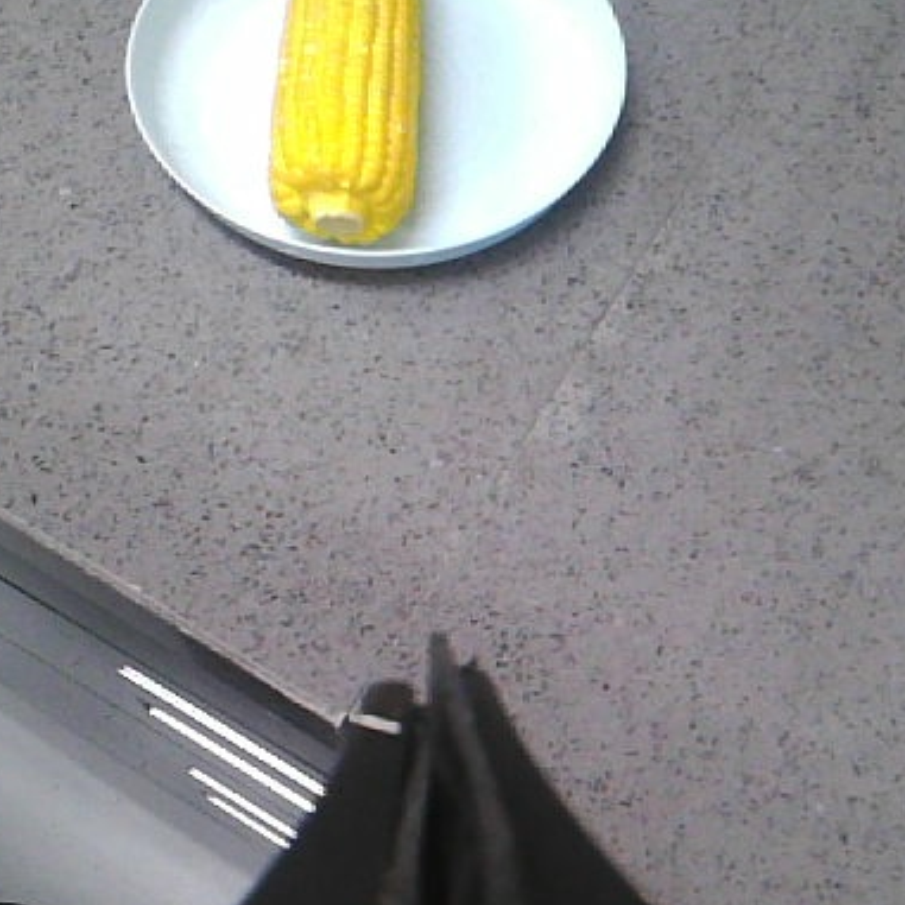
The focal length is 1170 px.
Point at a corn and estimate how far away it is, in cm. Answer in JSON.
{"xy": [350, 65], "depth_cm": 39.3}
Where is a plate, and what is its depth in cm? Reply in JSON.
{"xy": [523, 89], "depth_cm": 45.1}
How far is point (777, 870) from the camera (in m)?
0.324
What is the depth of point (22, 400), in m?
0.385
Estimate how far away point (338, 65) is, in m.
0.392
